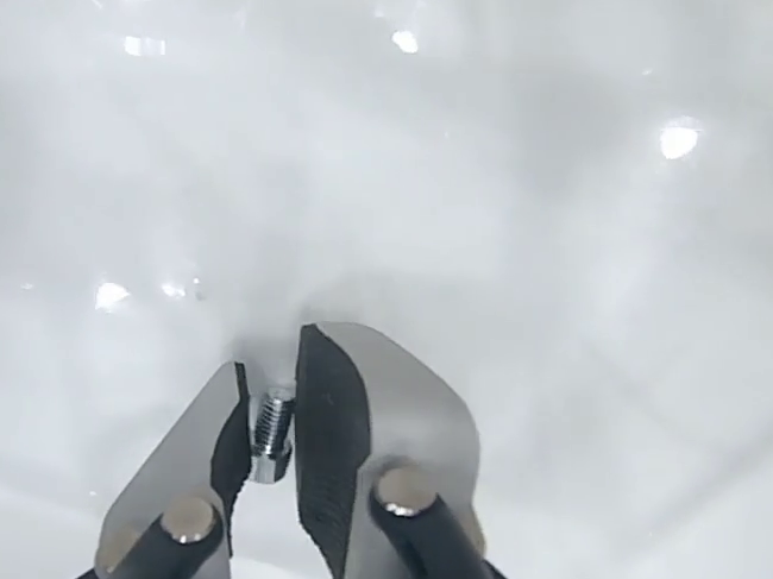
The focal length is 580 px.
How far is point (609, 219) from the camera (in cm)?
10.9
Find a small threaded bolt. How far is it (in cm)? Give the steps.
Pixel: (272, 420)
Edges: (269, 483), (275, 387)
Span in pixels = √((275 - 269)² + (483 - 387)²) = 96 px
Actual span ≈ 2.2 cm
Depth = focal length × actual span / span in pixels = 580 × 2.2 / 96 = 13.3 cm
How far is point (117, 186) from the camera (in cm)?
11.3
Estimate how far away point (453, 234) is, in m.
0.114
